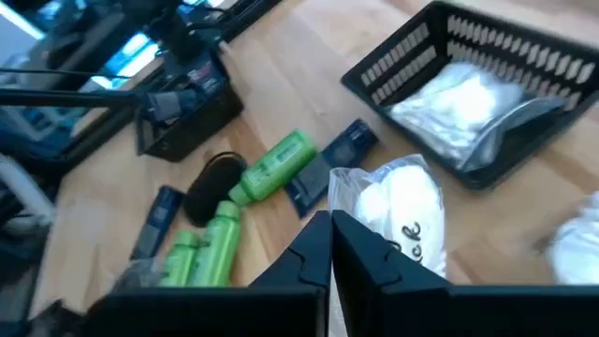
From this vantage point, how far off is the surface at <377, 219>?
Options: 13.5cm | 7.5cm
13.5cm
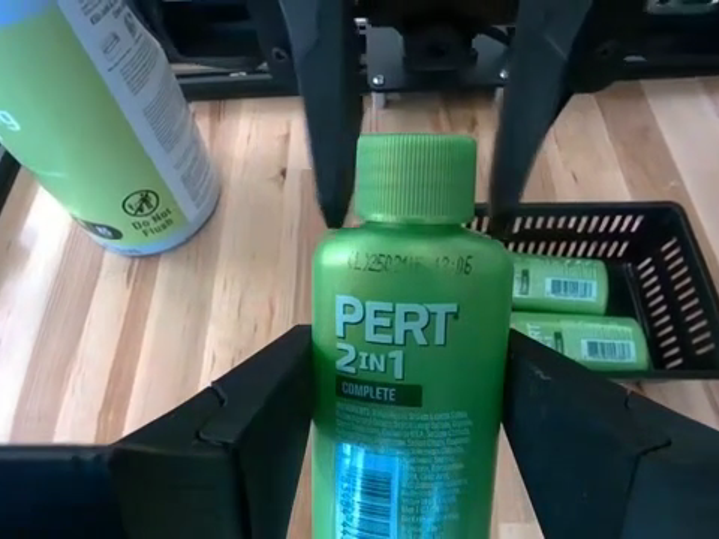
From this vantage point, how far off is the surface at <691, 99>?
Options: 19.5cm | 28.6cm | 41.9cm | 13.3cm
41.9cm
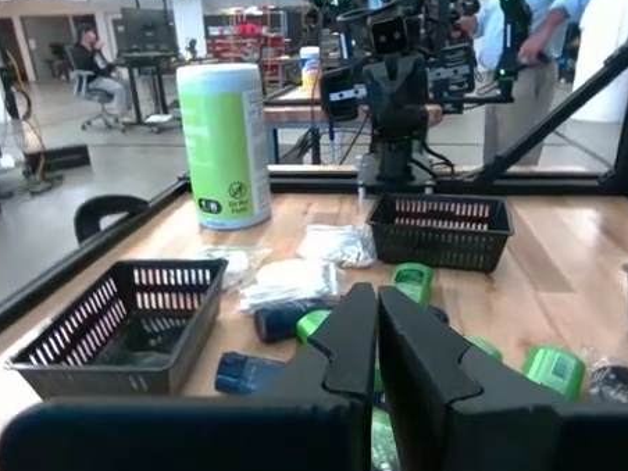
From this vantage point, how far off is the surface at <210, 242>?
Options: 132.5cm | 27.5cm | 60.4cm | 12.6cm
60.4cm
